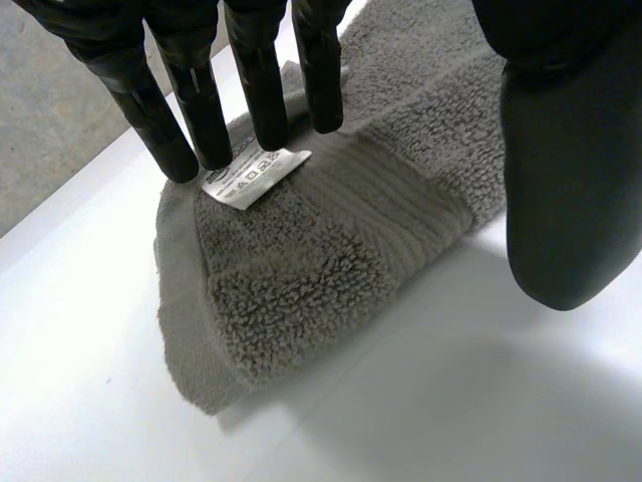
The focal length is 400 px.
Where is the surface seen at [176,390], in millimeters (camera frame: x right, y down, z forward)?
(-63, 63, 170)

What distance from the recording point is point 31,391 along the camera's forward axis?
0.224 m

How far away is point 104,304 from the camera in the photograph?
0.247 m

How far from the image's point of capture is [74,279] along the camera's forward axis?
29.7 centimetres

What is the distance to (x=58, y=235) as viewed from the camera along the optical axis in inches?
15.45

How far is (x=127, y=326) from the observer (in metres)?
0.218

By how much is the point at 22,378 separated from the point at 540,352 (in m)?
0.281

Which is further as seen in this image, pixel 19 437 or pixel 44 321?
pixel 44 321

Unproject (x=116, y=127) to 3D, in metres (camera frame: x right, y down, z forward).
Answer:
(-0.285, -0.163, 0.544)

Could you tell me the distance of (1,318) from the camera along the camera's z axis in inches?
12.67

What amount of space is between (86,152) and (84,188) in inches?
4.08

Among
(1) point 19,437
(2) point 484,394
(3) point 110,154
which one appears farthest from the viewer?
(3) point 110,154

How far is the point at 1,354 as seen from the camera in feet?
0.903

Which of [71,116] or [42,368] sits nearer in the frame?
[42,368]

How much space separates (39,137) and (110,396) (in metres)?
0.463

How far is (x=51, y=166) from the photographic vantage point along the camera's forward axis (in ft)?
1.715

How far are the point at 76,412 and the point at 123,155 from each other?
357 millimetres
